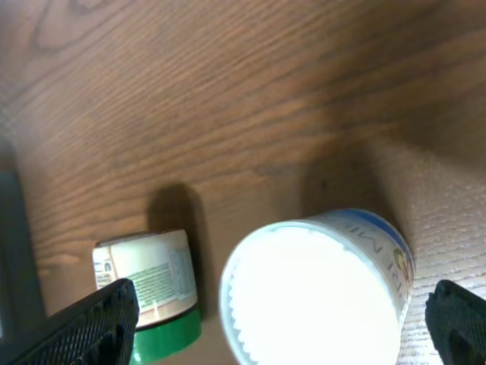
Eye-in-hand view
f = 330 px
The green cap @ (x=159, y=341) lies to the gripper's left.
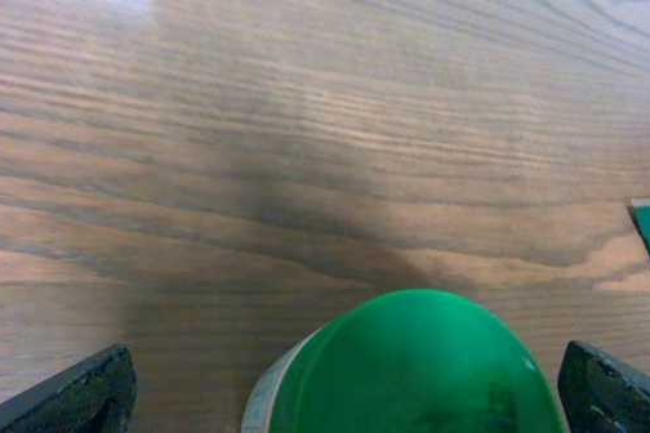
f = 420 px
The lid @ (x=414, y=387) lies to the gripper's right.
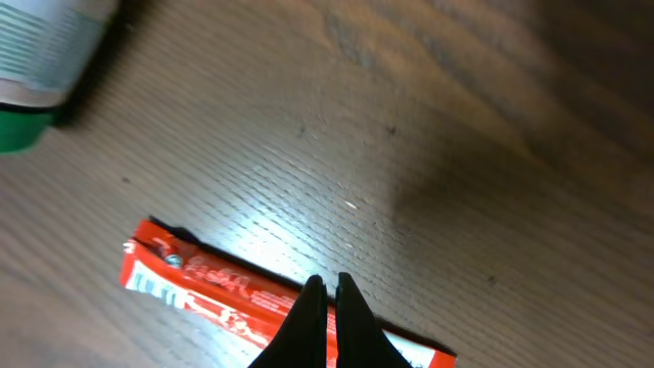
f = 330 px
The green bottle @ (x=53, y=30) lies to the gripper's left.
